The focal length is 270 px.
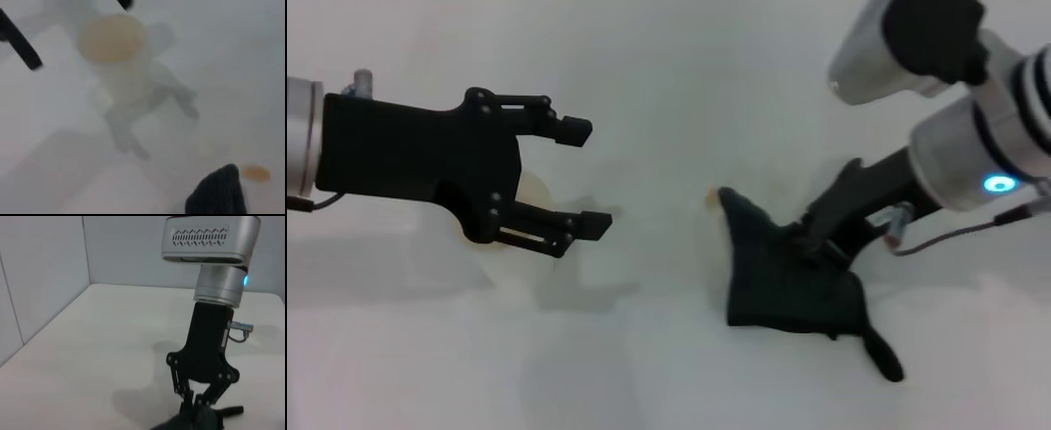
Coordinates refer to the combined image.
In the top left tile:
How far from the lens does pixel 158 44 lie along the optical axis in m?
0.374

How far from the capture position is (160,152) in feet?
0.941

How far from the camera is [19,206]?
0.271m

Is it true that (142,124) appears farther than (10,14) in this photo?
No

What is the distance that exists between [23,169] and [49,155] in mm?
30

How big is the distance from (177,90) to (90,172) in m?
0.139

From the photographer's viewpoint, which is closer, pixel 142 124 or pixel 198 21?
pixel 142 124

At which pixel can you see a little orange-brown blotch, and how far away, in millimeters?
(254, 172), 266 millimeters

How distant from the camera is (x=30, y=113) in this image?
0.333 metres

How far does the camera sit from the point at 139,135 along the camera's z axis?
300mm

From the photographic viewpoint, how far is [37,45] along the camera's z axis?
39.7 centimetres

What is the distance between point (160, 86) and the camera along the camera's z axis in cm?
33.4

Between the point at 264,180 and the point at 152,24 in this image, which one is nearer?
the point at 264,180

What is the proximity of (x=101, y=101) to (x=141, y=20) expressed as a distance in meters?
0.150

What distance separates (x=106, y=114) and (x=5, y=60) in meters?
0.182

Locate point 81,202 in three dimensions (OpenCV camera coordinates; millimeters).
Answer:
(-62, 93, 266)

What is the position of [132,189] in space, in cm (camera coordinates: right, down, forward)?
(-1.3, 8.2, 26.8)

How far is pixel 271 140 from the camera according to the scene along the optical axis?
0.924 ft
